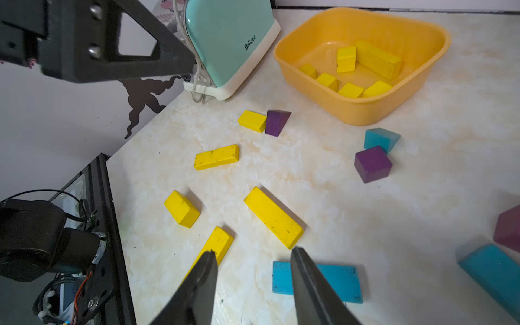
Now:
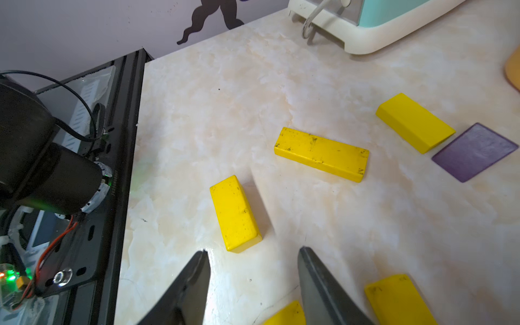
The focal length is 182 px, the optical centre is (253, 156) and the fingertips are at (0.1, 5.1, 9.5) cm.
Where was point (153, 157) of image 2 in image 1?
[129, 212]
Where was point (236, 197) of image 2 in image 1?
[177, 199]
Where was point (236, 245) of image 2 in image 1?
[182, 218]
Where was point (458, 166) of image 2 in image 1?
[273, 130]
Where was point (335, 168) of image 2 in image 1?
[223, 160]
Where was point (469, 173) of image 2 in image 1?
[278, 131]
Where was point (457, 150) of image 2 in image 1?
[269, 124]
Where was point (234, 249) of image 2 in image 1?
[182, 222]
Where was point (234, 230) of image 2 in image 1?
[178, 212]
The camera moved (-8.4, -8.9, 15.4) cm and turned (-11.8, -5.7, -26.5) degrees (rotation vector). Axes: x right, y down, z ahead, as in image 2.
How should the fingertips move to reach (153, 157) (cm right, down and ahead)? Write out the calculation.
Match in image 1: (129, 212)
Lens distortion: small, but non-square pixels can throw off triangulation
Estimated depth ≈ 25.2 cm
Right of the camera = (x - centre x) · depth / focal length = (153 - 253) · 25.2 / 182 = -13.8 cm
Down from the camera = (y - centre y) · depth / focal length = (157 - 156) · 25.2 / 182 = 0.1 cm
From the fingertips = (right, down, depth) - fingertips = (-13.8, 0.1, 25.2) - (0.1, 5.1, 9.5) = (-13.9, -5.0, 15.7) cm
Between the fingers? no
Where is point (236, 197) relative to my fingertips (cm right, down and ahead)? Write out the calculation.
Match in image 1: (177, 199)
Lens distortion: small
Corrected for the turn = (177, 199) rotated by (11.8, 5.7, 26.5) degrees = (195, 129)
Parallax in y = 129 - 197 = -68 px
Pixels from centre = 129 - 156 = -27 px
Depth = (focal length · move down - pixels from centre · move ahead) / parallax = (182 · (-8.9) - (-27) · 15.4) / (-68) = (-1619.8 - (-415.8)) / (-68) = -1204 / (-68) = 17.7 cm
Right of the camera ≈ -1.7 cm
Down from the camera ≈ 3.7 cm
From the fingertips = (right, down, depth) - fingertips = (-1.7, 3.7, 17.7) - (0.1, 5.1, 9.5) = (-1.8, -1.4, 8.2) cm
Between the fingers? no
